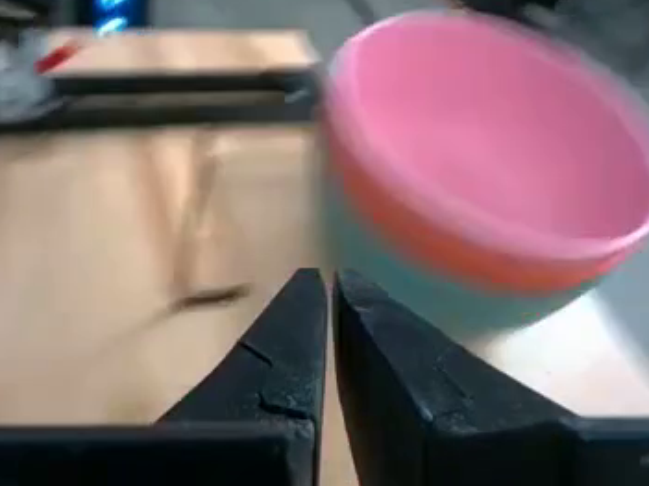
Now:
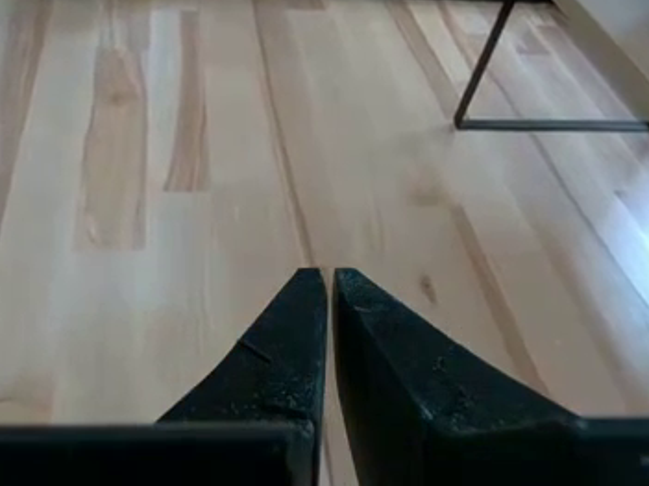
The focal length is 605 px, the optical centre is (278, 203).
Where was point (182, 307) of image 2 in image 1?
out of view
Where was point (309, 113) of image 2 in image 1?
[6, 309]
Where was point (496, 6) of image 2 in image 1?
[254, 130]
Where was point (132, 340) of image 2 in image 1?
out of view
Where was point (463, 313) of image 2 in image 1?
out of view
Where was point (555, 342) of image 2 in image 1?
out of view
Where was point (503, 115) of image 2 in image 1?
[235, 279]
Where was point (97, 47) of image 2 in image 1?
out of view
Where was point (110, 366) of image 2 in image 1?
out of view
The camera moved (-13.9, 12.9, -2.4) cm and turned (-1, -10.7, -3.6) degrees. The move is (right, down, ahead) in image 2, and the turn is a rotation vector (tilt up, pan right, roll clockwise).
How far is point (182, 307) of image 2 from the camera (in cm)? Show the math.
In image 1: out of view, so can't triangulate
Estimated depth ≈ 34.0 cm
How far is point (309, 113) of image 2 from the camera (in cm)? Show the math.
In image 1: (6, 309)
Lens distortion: small
Corrected for the turn = (6, 309) rotated by (1, 10.7, 3.6) degrees = (128, 279)
Parallax in x = 128 - 309 = -181 px
Pixels from centre = 128 - 278 = -150 px
Depth = (focal length * move right - pixels from centre * move ahead) / parallax = (605 * (-13.9) - (-150) * (-2.4)) / (-181) = (-8409.5 - 360) / (-181) = -8769.5 / (-181) = 48.5 cm
